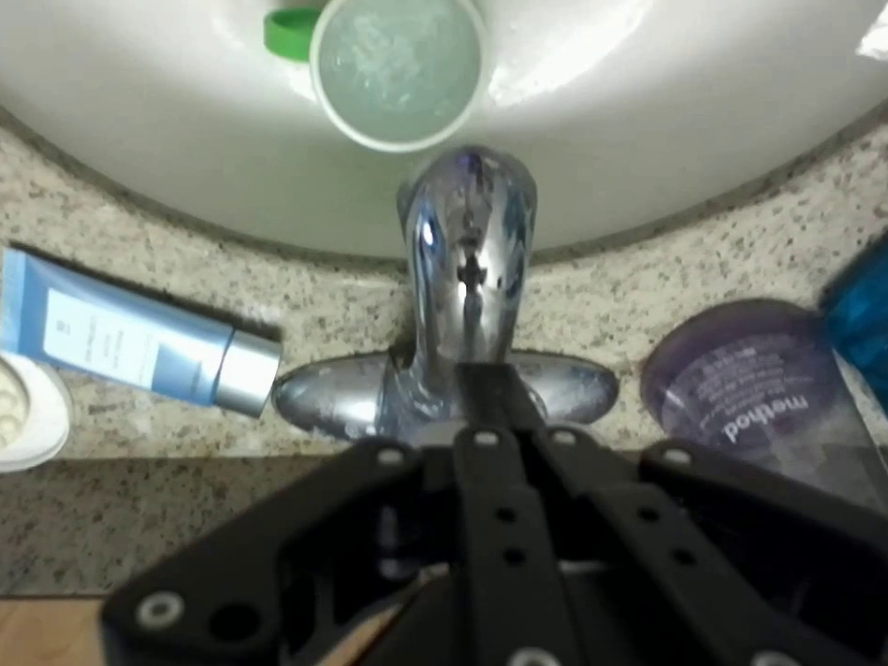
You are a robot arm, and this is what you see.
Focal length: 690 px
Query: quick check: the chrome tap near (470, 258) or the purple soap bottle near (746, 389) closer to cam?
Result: That would be the chrome tap.
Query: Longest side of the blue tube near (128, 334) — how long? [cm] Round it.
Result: Maybe 12 cm.
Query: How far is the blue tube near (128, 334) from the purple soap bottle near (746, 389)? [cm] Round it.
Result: Roughly 25 cm.
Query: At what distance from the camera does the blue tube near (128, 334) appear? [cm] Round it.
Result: I'd estimate 29 cm.
